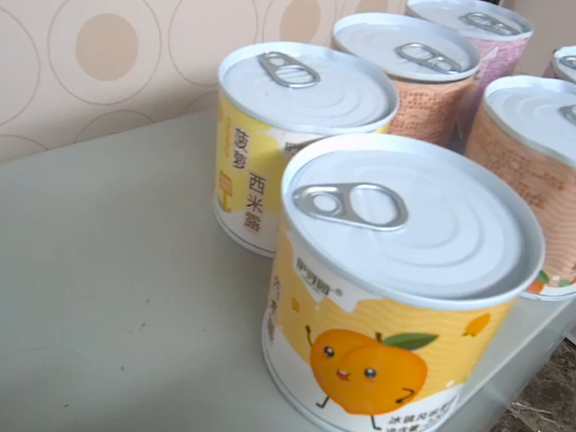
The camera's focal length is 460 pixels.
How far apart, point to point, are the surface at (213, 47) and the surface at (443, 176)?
~0.384 meters
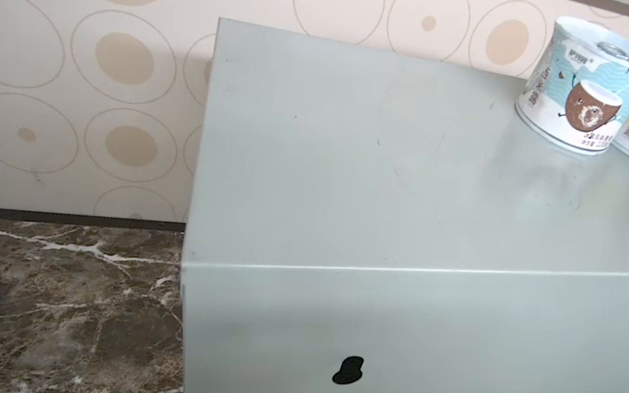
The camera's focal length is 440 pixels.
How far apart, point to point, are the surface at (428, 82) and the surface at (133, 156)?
~0.439 meters
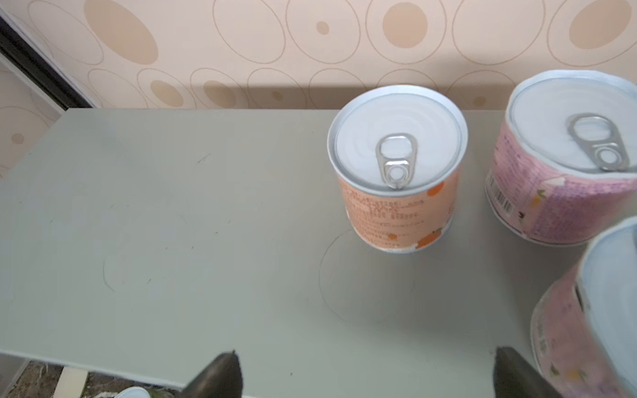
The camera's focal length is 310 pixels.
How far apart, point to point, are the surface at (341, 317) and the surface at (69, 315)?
~0.177 meters
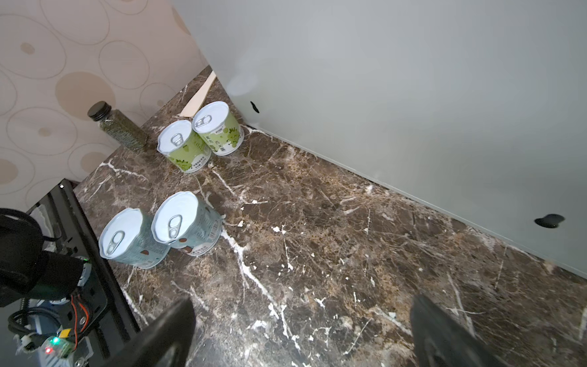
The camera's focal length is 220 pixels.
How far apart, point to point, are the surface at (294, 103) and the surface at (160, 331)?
~0.267 meters
